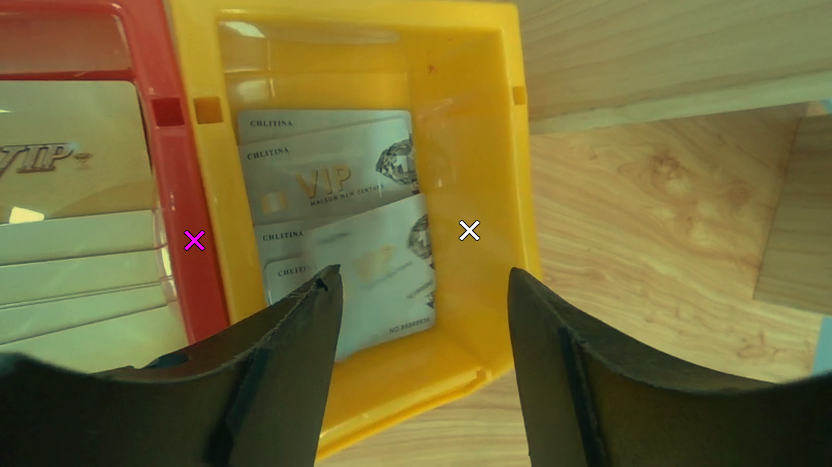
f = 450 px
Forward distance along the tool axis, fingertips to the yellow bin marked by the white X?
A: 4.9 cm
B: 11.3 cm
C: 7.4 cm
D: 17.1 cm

A

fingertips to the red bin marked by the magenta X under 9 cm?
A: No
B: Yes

B

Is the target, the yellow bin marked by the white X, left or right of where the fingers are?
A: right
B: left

A

